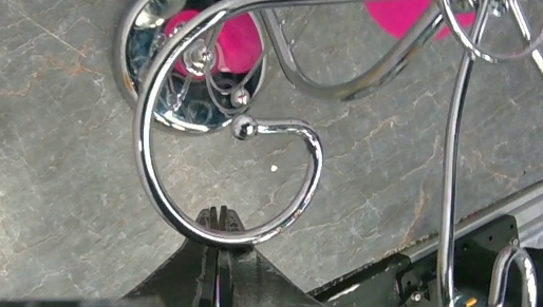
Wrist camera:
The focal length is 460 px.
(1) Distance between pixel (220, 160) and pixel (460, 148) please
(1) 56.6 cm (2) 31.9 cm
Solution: (2) 31.9 cm
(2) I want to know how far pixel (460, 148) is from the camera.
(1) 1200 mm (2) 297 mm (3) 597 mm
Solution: (3) 597 mm
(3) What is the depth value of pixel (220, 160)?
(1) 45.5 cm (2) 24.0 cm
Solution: (1) 45.5 cm
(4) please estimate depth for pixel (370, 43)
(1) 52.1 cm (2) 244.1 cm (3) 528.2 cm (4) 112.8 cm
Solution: (1) 52.1 cm
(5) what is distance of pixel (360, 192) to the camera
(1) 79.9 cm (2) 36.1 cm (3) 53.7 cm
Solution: (3) 53.7 cm
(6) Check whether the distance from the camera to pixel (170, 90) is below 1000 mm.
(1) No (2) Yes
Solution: (2) Yes
